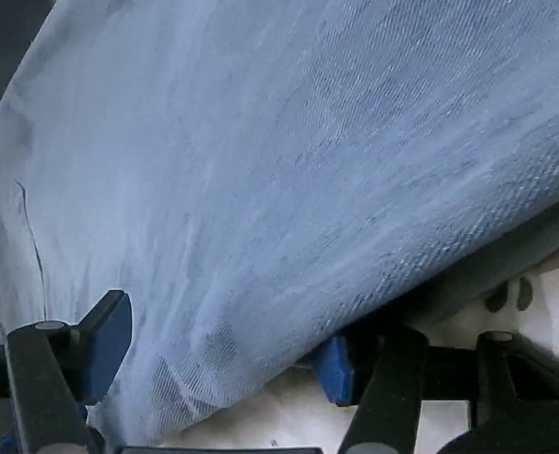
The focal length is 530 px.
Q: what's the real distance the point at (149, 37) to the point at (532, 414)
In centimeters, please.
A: 24.0cm or so.
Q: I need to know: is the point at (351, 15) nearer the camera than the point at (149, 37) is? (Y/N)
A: Y
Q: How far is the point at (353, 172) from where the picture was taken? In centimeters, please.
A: I'd say 14.1cm.
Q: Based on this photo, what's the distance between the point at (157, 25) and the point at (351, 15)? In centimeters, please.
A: 13.3cm
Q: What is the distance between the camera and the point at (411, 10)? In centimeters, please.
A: The camera is 12.7cm from the point at (411, 10).
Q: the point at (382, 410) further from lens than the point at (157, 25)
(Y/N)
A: N
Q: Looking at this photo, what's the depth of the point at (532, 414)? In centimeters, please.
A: Estimated at 6.5cm.
